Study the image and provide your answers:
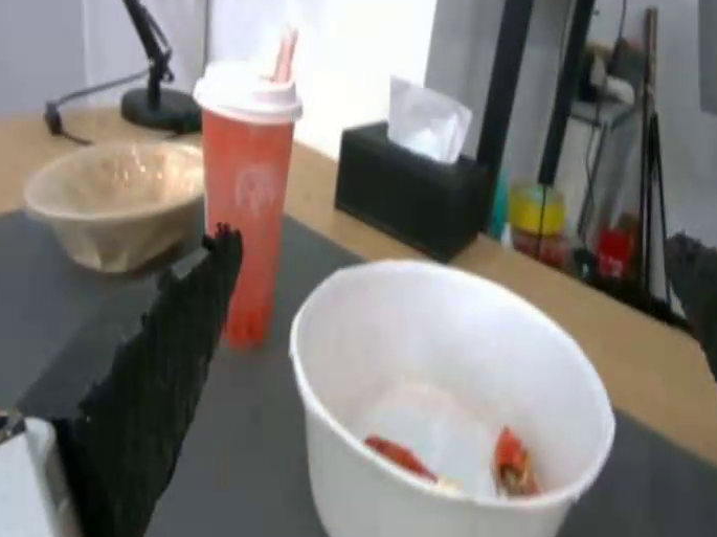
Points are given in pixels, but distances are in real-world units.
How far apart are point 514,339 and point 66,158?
0.501 m

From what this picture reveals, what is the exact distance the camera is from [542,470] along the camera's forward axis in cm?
40.0

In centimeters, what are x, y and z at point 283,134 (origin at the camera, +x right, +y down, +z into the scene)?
(-6.4, -8.8, 44.8)

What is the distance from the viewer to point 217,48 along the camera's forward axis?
1137 millimetres

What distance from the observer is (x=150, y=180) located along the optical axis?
0.663m

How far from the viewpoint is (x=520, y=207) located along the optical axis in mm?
1038

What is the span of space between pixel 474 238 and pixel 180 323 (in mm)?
761

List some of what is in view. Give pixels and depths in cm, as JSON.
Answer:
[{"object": "white bowl", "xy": [449, 416], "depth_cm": 48.5}]

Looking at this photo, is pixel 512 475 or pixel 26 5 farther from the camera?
pixel 26 5

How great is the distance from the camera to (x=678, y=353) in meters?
0.654

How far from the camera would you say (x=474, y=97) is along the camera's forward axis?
1005 mm

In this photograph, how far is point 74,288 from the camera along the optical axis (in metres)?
0.554

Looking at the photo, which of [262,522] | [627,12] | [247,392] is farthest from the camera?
[627,12]

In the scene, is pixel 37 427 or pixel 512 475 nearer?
pixel 37 427

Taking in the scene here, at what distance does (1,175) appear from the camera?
2.353 ft

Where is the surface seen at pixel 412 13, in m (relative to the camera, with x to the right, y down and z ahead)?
(0.093, -0.326, 0.845)

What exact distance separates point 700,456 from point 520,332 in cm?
22.6

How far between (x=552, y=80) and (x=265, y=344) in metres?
1.074
